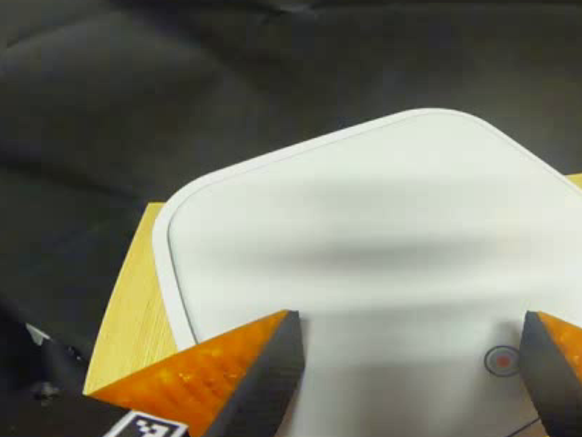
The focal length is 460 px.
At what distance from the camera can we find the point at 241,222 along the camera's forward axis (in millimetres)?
247

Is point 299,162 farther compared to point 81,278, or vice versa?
point 81,278

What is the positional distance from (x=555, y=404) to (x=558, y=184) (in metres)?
0.16

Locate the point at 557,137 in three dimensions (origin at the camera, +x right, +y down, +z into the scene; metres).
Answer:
(0.338, -0.111, 0.503)

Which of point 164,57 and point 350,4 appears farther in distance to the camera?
point 164,57

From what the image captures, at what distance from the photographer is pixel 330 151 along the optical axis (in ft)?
0.91

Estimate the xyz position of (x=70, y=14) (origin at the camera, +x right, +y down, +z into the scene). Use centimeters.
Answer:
(-23.3, -20.8, 37.4)

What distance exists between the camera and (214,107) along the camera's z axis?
0.48 metres

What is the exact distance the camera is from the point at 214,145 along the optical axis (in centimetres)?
54.1

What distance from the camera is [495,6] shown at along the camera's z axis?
33.4 centimetres

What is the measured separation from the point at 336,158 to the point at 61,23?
0.34 meters

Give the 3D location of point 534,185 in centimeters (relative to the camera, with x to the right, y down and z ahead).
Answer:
(13.4, -1.8, 22.7)

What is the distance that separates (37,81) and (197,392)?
46.3 cm

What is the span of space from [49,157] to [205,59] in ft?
0.91

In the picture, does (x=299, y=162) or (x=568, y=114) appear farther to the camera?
(x=568, y=114)

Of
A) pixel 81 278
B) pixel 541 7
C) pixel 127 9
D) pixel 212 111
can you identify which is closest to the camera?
pixel 541 7

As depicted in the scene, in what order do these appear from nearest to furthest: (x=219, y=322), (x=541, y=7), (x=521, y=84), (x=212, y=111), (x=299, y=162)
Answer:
(x=219, y=322)
(x=299, y=162)
(x=541, y=7)
(x=521, y=84)
(x=212, y=111)

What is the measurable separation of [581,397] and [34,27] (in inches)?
20.35

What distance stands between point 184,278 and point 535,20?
387mm

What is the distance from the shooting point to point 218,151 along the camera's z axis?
0.55 metres

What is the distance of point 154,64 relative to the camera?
43.2 centimetres

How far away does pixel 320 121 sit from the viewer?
19.49 inches

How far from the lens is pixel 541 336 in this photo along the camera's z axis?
0.433 ft
